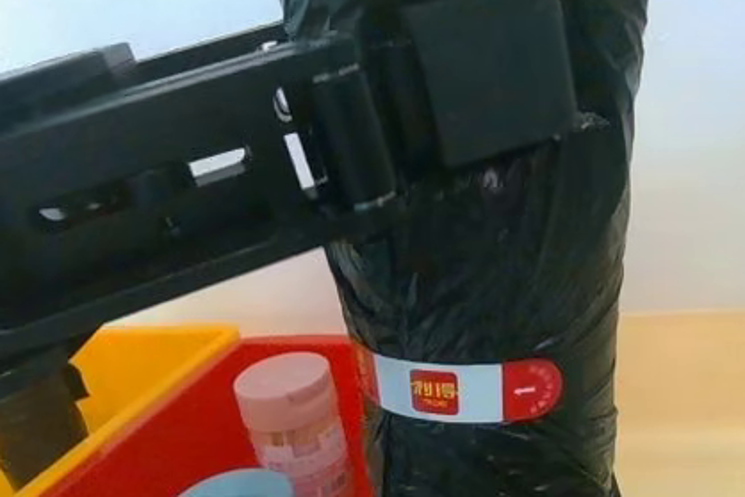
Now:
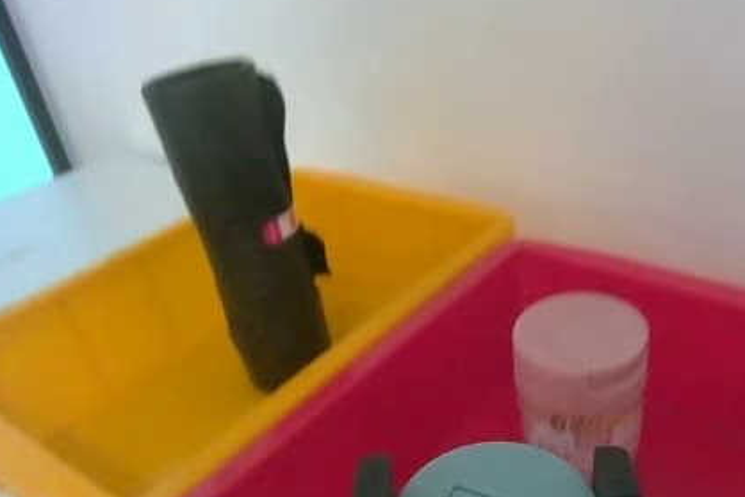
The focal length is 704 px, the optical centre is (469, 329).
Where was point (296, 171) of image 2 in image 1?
hidden
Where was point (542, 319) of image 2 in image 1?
[255, 372]
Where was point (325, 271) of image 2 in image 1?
[84, 395]
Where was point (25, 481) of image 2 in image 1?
out of view
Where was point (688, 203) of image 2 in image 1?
hidden
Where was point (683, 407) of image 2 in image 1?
hidden
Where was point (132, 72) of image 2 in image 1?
out of view
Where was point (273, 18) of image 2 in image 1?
hidden
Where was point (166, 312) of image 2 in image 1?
out of view
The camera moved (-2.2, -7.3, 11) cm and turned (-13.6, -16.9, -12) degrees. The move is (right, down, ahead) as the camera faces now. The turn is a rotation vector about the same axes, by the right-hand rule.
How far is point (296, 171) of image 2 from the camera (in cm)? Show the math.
In image 1: hidden, so can't triangulate
Depth by eye ≈ 43.0 cm
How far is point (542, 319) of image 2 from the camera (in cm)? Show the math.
In image 1: (255, 372)
Lens distortion: small
Corrected for the turn = (255, 372) rotated by (13.6, 16.9, 12) degrees = (480, 182)
Shift in y = 182 - 319 = -137 px
Pixels from centre = 182 - 329 = -147 px
Depth = (focal length * move down - pixels from centre * move ahead) / shift = (704 * (-7.3) - (-147) * 11) / (-137) = (-5139.2 - (-1617)) / (-137) = -3522.2 / (-137) = 25.7 cm
